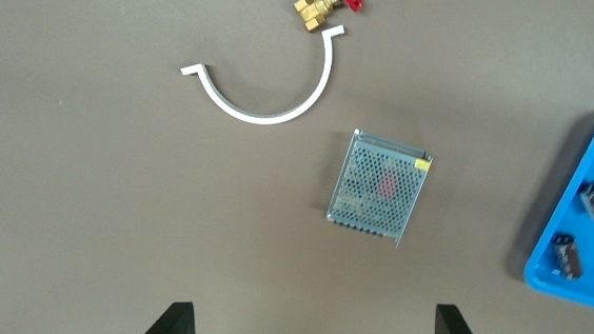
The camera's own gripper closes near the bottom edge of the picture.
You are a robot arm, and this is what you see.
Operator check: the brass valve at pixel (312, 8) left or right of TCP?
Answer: left
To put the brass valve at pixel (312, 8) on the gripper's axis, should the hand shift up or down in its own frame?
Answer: up
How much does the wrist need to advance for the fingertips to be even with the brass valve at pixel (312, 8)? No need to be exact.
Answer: roughly 32 cm
